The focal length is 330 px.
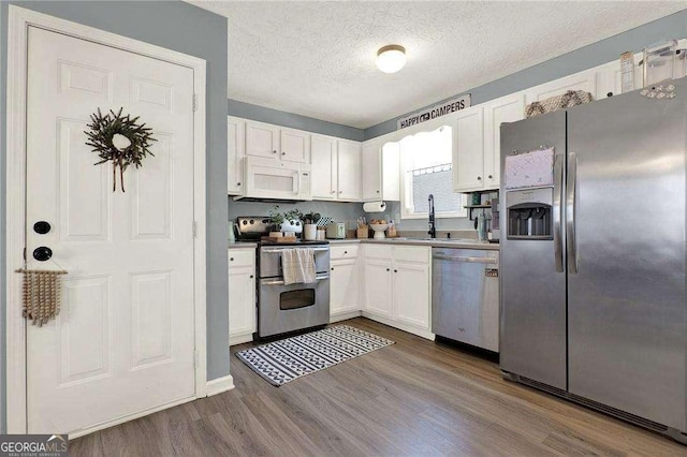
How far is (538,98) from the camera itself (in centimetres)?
274

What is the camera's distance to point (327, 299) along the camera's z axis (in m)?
3.61

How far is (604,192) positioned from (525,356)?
1.15 m

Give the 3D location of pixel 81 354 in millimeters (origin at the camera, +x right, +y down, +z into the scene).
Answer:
(-1382, 664, 1749)

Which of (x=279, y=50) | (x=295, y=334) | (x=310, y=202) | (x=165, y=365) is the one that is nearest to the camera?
(x=165, y=365)

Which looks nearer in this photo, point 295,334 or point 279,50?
point 279,50

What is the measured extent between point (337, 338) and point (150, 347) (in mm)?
1709

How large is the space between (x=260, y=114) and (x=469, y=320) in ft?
10.5

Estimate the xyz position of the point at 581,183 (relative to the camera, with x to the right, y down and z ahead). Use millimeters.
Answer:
(1412, -265, 1973)

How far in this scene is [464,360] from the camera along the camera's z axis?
2.70 m

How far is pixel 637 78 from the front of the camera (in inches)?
80.6

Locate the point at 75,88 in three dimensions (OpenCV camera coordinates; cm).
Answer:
(-140, -73, 173)

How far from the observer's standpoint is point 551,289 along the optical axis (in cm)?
210

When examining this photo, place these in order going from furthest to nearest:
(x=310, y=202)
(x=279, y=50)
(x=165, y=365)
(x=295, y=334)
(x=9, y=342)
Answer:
1. (x=310, y=202)
2. (x=295, y=334)
3. (x=279, y=50)
4. (x=165, y=365)
5. (x=9, y=342)

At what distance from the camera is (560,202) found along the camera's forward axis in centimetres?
203

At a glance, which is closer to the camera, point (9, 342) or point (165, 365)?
point (9, 342)

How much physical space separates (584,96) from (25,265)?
333 cm

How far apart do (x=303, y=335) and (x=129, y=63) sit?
2.63 meters

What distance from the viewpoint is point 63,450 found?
1.61 m

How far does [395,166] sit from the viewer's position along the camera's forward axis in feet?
14.2

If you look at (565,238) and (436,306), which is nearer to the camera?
(565,238)

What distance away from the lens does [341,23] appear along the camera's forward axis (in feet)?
7.80

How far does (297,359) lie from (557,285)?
1.96m
